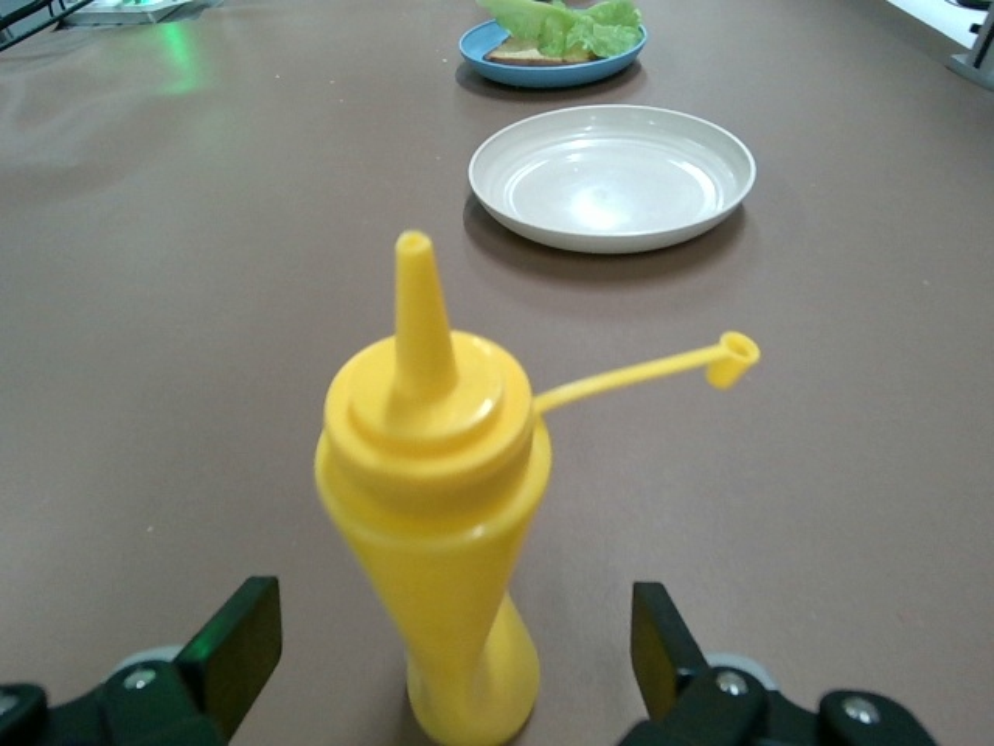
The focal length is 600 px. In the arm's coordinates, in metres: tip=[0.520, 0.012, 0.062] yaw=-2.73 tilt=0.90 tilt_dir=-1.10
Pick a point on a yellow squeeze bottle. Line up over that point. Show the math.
Yellow squeeze bottle: pixel (432, 462)
Going straight down, the gripper lands at: (461, 594)
Error right in the image ≈ 0.006 m, ignoring height (the point only appears left of the landing spot because of the viewpoint)
Error up in the image ≈ -0.014 m, ignoring height (the point only appears above the landing spot because of the viewpoint)
Image right, in the arm's axes = (cos(yaw), sin(yaw)) = (cos(-2.73), sin(-2.73)) = (-0.916, -0.400)
Image up, in the arm's axes = (-sin(yaw), cos(yaw)) = (0.400, -0.916)
Move = error right × image right + error up × image up = 0.006 × (-0.916, -0.400) + (-0.014) × (0.400, -0.916) = (-0.011, 0.010) m
Goal = tip + move = (0.520, 0.012) + (-0.011, 0.010) = (0.509, 0.022) m
Length of the move = √((-0.011)² + 0.010²) = 0.015 m
Lined up before the move (within 0.02 m)? 0.015 < 0.02, so yes
